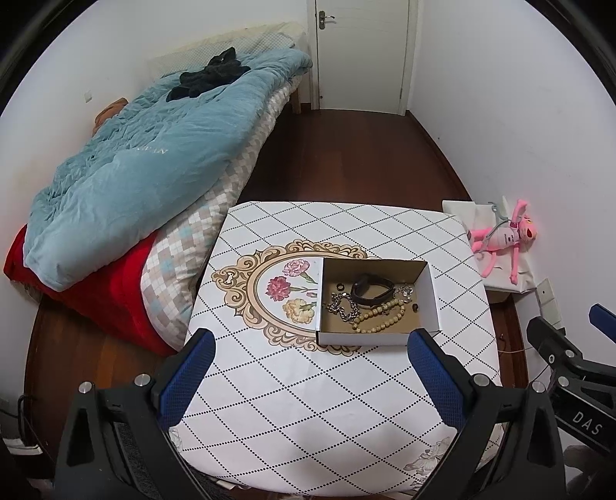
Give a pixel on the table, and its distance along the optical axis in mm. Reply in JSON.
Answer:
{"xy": [292, 404], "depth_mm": 307}

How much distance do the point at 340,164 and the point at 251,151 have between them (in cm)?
80.8

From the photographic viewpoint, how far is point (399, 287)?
409 millimetres

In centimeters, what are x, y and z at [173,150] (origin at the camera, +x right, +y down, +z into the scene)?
(-32.0, -25.9, 44.2)

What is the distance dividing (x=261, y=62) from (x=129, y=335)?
5.453 ft

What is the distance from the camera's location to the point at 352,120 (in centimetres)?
181.8

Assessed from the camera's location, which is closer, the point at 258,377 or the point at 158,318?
the point at 258,377

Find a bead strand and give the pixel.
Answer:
(378,317)

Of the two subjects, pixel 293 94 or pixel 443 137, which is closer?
pixel 443 137

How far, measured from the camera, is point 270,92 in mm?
984

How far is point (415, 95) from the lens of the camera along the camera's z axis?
160.5cm

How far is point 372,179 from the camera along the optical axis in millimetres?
1308

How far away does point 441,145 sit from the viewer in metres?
1.380

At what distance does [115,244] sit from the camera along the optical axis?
1.163 ft

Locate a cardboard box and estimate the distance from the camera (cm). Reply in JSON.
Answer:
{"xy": [431, 293], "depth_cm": 33.4}

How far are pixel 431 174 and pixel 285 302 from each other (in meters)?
1.430

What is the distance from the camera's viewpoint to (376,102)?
1879 mm

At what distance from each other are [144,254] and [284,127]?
1.740 m

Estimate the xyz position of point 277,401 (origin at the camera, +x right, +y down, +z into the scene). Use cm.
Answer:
(-4.9, 21.2, 31.0)
